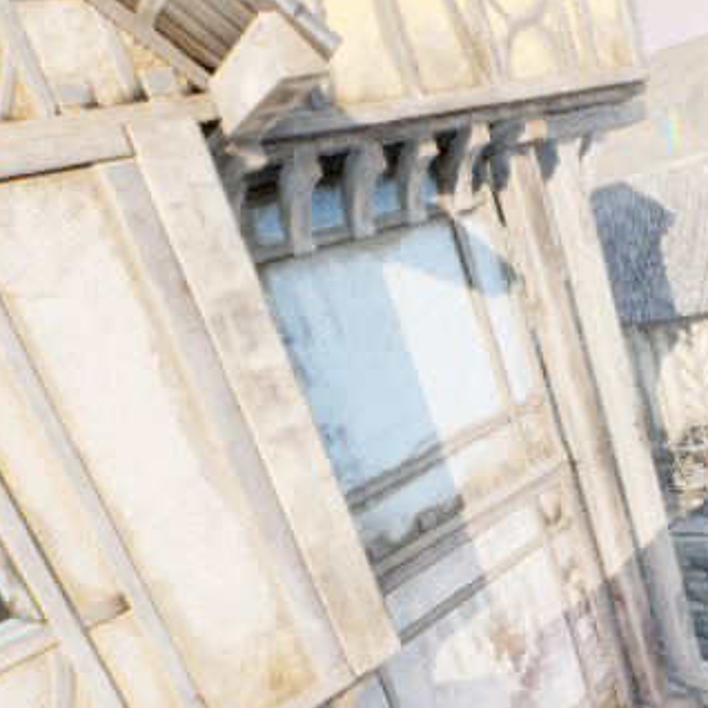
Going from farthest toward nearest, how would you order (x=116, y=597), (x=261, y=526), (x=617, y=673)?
(x=617, y=673), (x=261, y=526), (x=116, y=597)

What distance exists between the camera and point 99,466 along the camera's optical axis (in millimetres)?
3493

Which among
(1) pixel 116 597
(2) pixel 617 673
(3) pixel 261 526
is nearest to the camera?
(1) pixel 116 597

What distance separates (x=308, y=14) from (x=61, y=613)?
282 centimetres

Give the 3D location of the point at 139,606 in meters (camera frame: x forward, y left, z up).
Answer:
(3.46, 0.99, -1.21)

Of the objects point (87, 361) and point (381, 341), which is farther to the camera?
point (381, 341)

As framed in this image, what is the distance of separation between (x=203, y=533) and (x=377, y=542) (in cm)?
199

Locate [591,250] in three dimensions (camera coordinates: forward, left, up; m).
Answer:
(6.59, -2.22, 0.95)

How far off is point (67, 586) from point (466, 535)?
3248 mm

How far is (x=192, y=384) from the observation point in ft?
12.0

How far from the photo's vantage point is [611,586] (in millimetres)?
6647

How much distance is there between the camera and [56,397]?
3.45m

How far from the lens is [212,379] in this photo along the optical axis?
12.1ft

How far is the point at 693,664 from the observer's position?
6.93 meters

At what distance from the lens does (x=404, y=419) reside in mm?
5603

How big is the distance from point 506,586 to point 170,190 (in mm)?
4162

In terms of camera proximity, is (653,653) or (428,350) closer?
(428,350)

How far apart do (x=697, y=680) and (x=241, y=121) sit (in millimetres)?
6929

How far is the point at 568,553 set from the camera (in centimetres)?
638

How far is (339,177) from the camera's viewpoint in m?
5.54

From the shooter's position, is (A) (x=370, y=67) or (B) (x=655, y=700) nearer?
(A) (x=370, y=67)

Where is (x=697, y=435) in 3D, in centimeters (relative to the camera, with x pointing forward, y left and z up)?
(1558, -809, -186)

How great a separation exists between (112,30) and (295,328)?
1.99m
